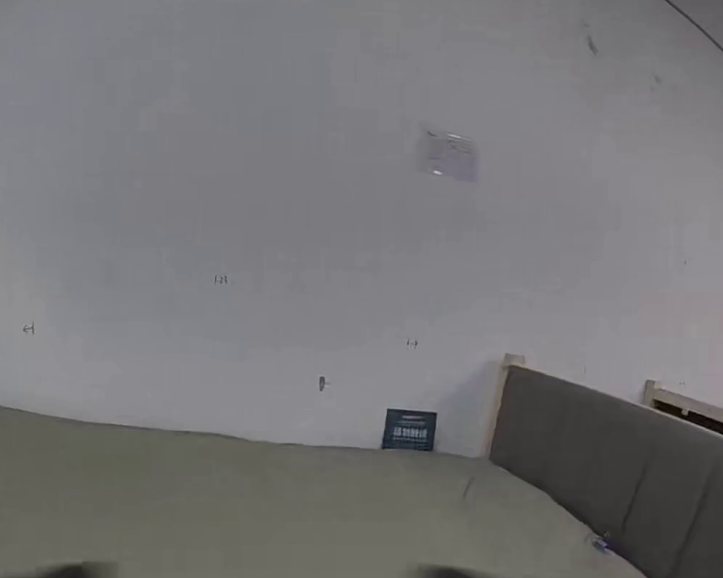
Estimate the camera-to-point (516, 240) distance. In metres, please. Roughly 1.403 m.
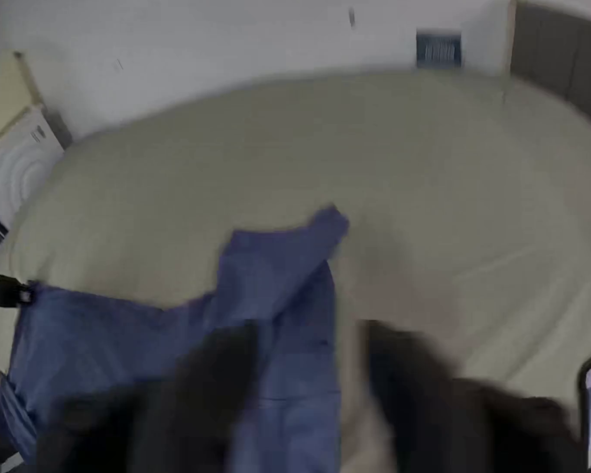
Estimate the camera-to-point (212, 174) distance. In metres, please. Roughly 0.372 m.
